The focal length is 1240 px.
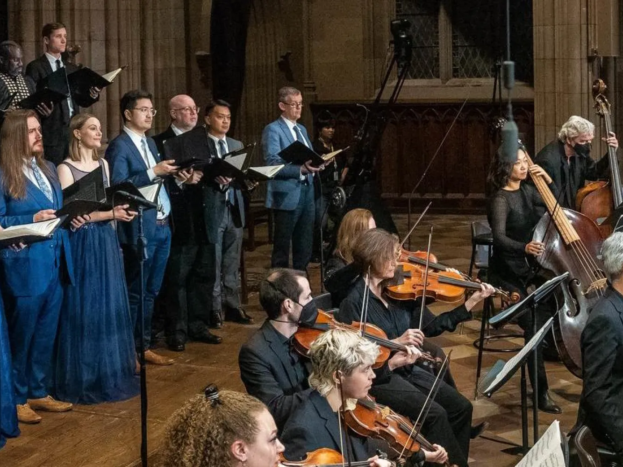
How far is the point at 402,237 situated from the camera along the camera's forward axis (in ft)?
38.5

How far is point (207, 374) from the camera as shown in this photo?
704 centimetres

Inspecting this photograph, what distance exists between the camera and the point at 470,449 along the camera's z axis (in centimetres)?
626

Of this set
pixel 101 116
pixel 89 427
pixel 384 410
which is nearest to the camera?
pixel 384 410

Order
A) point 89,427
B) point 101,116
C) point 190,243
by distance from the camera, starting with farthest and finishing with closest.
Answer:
point 101,116
point 190,243
point 89,427

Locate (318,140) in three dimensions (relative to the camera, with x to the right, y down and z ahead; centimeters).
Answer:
(7, -95, 1260)

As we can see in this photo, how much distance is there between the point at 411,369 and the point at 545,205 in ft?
6.41

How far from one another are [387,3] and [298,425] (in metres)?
10.2

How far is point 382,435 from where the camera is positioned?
4752 mm

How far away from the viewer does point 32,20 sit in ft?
30.7

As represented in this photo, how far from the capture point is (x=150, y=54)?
1060 cm

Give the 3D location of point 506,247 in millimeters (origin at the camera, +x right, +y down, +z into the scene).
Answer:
(1134, 80, 7291)

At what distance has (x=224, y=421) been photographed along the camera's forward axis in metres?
3.52

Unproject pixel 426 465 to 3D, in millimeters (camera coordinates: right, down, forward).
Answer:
(485, 978, 5251)

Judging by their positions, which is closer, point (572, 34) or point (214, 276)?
point (214, 276)

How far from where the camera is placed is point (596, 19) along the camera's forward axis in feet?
37.6

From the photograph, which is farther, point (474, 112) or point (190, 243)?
point (474, 112)

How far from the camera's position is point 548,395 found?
695 cm

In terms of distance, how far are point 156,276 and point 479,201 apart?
6.96 m

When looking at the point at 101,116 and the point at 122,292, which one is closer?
the point at 122,292

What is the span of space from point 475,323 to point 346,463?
15.1 feet

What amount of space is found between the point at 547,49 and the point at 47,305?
265 inches

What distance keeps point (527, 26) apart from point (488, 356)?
6785 millimetres
